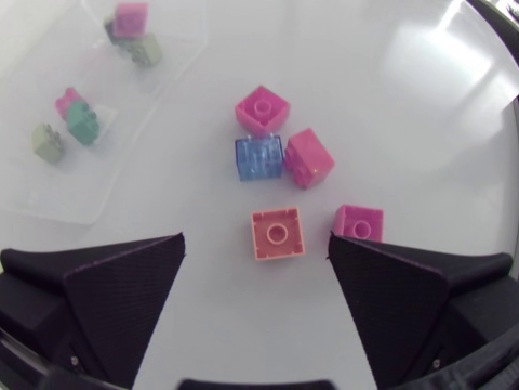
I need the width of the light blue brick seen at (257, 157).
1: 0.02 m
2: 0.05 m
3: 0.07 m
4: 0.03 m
4
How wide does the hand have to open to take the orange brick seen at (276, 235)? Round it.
0.03 m
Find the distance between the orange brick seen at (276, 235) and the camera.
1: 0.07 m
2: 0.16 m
2
